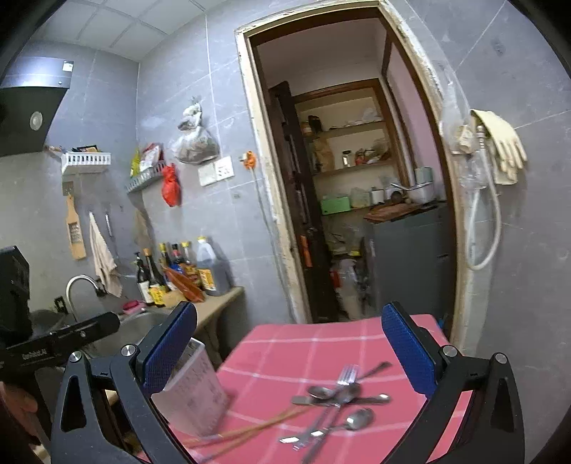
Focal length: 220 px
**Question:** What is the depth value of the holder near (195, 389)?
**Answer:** Somewhere near 24.0 centimetres.

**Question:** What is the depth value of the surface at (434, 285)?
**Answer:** Somewhere near 101.9 centimetres.

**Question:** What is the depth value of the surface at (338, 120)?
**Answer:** Somewhere near 185.8 centimetres.

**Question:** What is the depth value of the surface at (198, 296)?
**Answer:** Somewhere near 81.3 centimetres.

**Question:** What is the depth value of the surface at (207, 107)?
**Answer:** Somewhere near 79.7 centimetres.

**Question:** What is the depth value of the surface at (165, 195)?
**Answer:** Somewhere near 85.3 centimetres.

